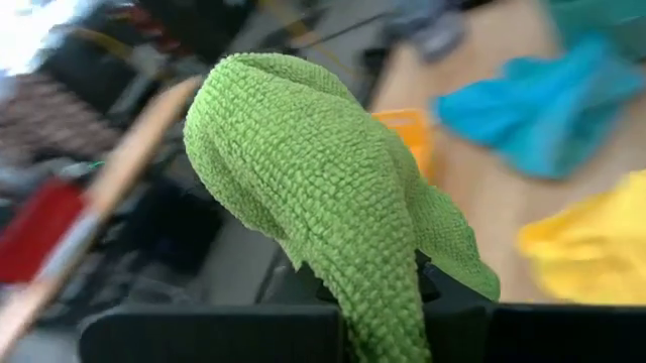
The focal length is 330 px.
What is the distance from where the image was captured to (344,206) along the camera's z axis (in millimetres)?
70

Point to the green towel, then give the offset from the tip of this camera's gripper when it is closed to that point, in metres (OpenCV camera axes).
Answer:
(375, 271), offset (0.000, -0.002, -0.045)

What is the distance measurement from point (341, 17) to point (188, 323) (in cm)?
403.4

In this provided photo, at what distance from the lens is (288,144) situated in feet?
0.252

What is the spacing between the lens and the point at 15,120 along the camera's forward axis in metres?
2.400

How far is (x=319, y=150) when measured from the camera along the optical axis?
7.6 centimetres

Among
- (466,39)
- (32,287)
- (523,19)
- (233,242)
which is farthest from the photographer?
(233,242)

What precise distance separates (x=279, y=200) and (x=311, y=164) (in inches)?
0.43

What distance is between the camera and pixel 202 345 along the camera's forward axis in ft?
0.116

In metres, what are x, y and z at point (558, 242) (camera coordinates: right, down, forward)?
(0.227, 0.056, 0.315)

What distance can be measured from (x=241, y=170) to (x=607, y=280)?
334 millimetres

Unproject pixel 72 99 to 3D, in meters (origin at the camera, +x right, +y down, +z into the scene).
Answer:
(-2.056, -0.698, 2.623)

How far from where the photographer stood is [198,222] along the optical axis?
255.8 cm

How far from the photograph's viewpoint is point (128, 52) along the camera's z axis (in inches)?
114.32

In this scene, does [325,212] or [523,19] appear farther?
[523,19]

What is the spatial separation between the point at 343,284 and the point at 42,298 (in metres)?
1.877

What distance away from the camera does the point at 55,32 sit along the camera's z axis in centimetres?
257.4

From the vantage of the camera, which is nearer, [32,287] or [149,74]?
[32,287]
